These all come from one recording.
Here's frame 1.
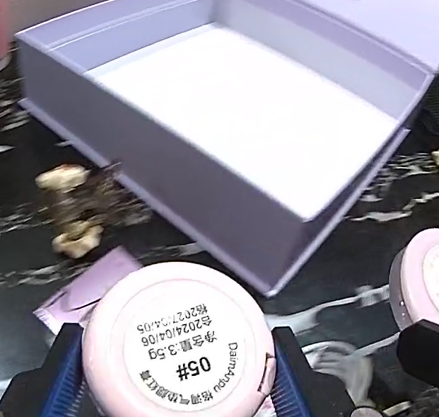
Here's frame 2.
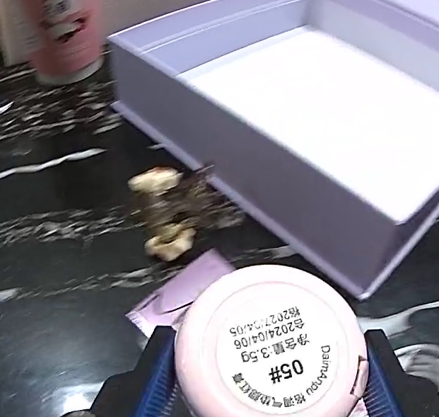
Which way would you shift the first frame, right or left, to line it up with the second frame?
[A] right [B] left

A

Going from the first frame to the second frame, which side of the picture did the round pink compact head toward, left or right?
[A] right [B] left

A

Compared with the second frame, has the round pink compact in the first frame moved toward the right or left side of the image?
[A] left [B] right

A

